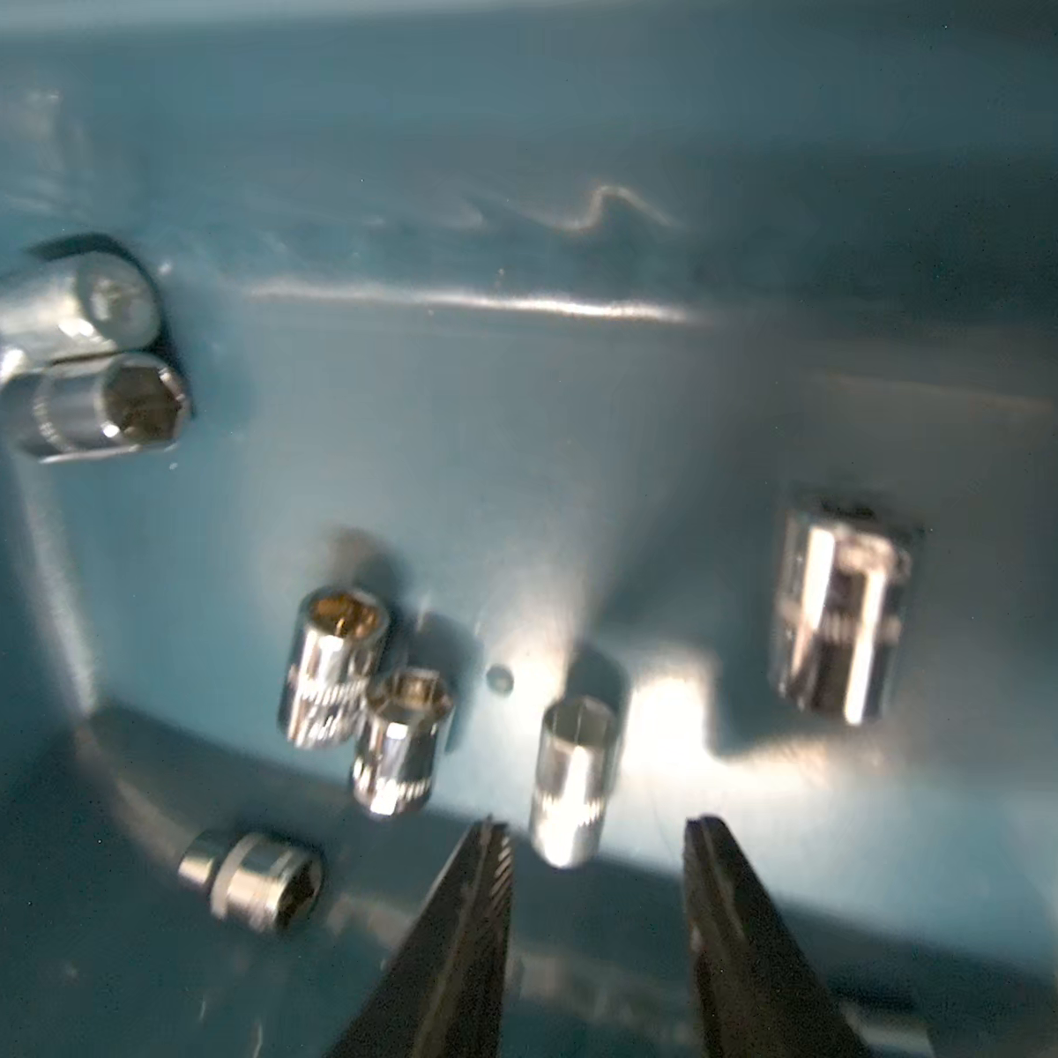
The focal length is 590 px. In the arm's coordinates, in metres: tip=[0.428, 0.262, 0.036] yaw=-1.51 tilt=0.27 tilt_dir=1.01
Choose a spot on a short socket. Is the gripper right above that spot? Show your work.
Short socket: at (332, 659)
Where the gripper would land: (633, 778)
Error right in the picture: about -0.053 m
Error up in the picture: about 0.023 m
Picture right, in the arm's axes = (cos(yaw), sin(yaw)) = (cos(-1.51), sin(-1.51)) = (0.061, -0.998)
Picture up, in the arm's axes = (-sin(yaw), cos(yaw)) = (0.998, 0.061)
Move = error right * picture right + error up * picture up = -0.053 * (0.061, -0.998) + 0.023 * (0.998, 0.061) = (0.020, 0.054) m
New position = tip + move = (0.428, 0.262) + (0.020, 0.054) = (0.448, 0.316) m
Distance to move = sqrt(0.020^2 + 0.054^2) = 0.058 m
Lined up (within 0.02 m)? 0.058 >= 0.02, so no
